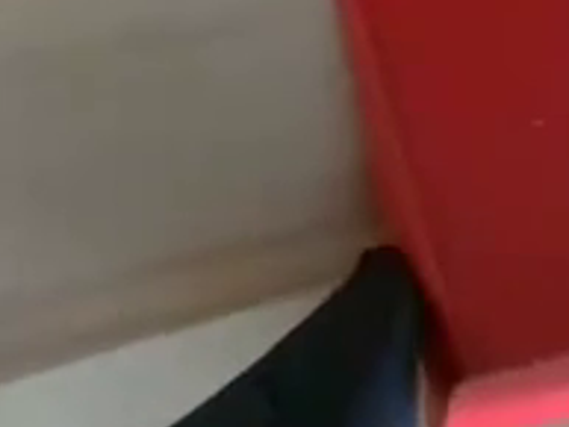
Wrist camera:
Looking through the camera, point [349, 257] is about 11.5 cm away.
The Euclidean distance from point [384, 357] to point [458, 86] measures 3.8 cm.
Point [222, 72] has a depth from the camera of 11.7 cm.
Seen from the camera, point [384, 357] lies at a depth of 8.0 cm.
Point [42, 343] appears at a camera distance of 11.3 cm.
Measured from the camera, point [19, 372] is 11.3 cm away.
